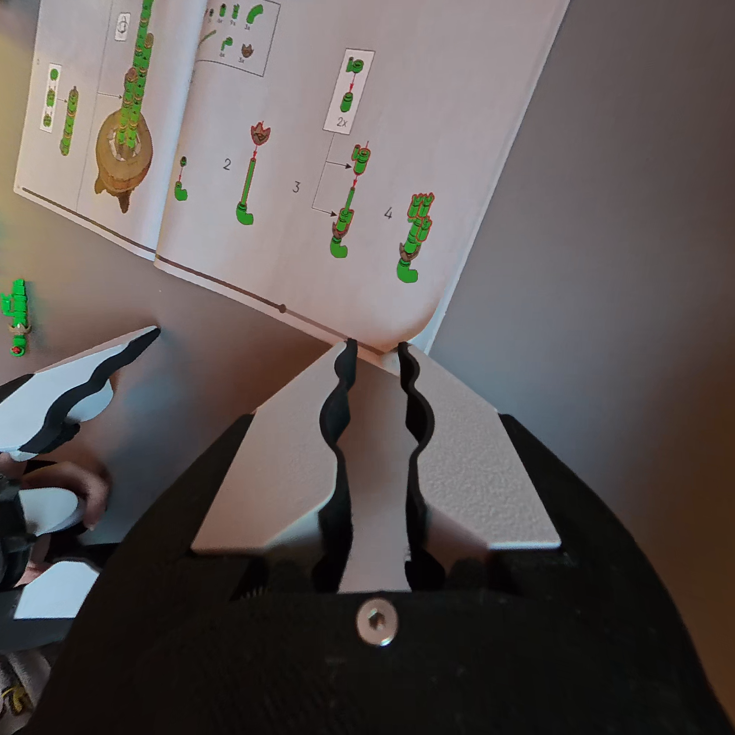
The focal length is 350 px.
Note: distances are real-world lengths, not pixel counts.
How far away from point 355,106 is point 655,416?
18.4 cm

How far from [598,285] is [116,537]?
1.145 feet

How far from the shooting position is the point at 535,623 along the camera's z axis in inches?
1.89

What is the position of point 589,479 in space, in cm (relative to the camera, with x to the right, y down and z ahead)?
(8.5, 4.3, 13.0)

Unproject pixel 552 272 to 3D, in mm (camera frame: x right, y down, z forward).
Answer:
(72, -37, 134)

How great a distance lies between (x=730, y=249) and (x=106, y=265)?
34.4 cm

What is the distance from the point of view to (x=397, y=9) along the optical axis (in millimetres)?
159

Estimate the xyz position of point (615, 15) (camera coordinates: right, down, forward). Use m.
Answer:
(0.088, -0.123, 0.122)

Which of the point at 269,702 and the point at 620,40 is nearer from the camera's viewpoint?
the point at 269,702

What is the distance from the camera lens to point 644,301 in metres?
0.121

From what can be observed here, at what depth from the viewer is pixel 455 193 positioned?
0.150 metres

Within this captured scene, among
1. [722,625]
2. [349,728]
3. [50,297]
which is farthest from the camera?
[50,297]

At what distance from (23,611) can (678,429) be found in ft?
0.962

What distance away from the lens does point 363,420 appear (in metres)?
0.174

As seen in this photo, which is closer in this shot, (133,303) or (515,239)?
(515,239)

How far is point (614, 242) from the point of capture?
0.409 ft

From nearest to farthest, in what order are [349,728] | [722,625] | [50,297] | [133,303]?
[349,728] < [722,625] < [133,303] < [50,297]

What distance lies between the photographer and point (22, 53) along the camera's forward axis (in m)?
0.304

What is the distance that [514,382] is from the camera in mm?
142

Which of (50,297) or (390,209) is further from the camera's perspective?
(50,297)

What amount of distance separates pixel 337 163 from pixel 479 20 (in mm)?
79

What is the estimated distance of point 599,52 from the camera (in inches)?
4.92

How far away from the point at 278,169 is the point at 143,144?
11.0 centimetres
